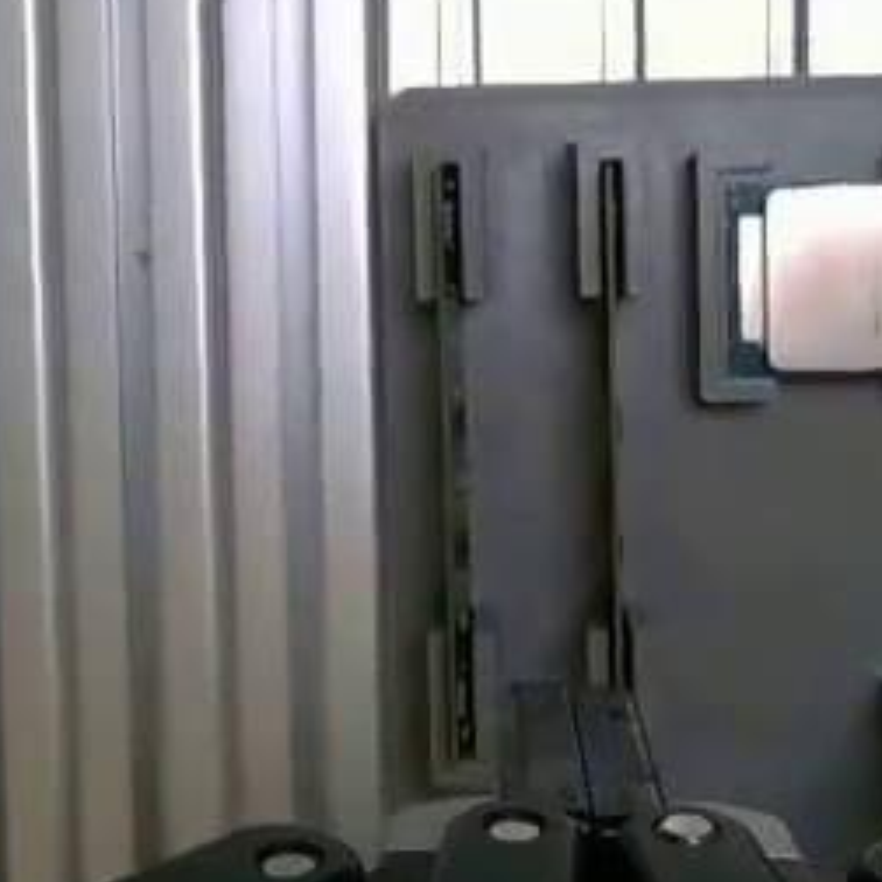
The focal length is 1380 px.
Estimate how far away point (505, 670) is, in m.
0.331
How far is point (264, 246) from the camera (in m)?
0.336
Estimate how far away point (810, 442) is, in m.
0.328
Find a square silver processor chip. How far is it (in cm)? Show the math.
Location: (848, 250)
Edges: (838, 187), (838, 372)
Size in pixels = 372 - 187 = 185 px
Real size ≈ 4.2 cm
Depth = focal length · real size / size in pixels = 1380 · 4.2 / 185 = 31.3 cm
